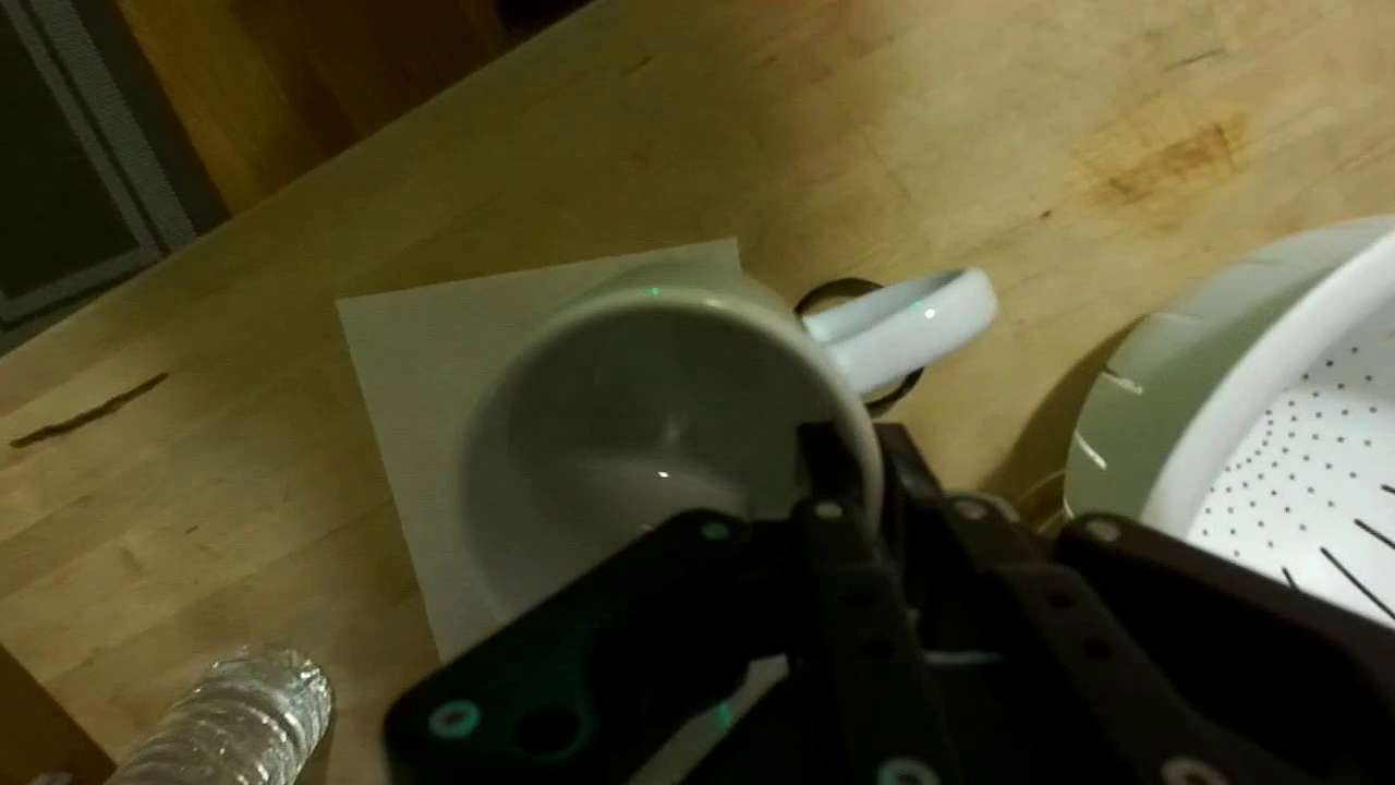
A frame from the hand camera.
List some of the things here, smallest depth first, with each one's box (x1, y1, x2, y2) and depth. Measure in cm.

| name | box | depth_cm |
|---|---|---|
| white colander | [1066, 218, 1395, 627] | 20.9 |
| black ring | [794, 277, 923, 418] | 34.9 |
| white paper sheet | [338, 239, 739, 661] | 35.5 |
| clear plastic bottle | [108, 649, 333, 785] | 36.2 |

